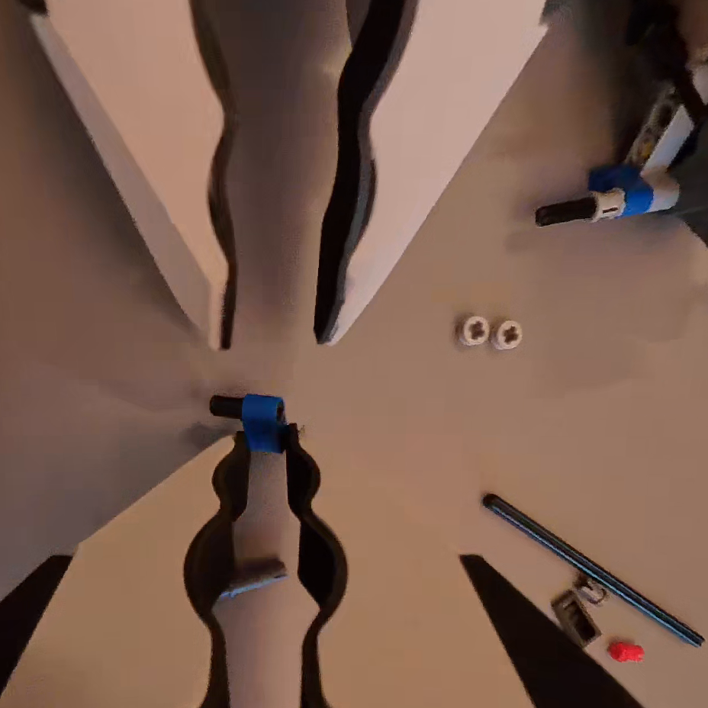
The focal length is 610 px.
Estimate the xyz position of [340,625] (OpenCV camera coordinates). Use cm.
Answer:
(-0.2, 3.6, 7.6)

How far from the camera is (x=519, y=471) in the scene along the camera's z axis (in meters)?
0.183

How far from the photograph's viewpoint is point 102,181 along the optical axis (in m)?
0.145

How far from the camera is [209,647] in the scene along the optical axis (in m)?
0.070

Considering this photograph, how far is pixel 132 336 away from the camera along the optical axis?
0.146m

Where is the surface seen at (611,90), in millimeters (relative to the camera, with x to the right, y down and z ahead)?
(65, -65, 193)

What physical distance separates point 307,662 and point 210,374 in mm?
92

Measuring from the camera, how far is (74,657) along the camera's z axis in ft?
0.217

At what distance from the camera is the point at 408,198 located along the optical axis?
4.46 inches

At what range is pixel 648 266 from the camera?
7.80 inches

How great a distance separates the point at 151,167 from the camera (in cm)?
9.8

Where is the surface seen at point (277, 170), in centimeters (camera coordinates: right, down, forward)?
(-2.0, -4.1, 16.0)

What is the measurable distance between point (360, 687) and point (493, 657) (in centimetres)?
1.8

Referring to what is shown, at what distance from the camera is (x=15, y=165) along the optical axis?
0.139m
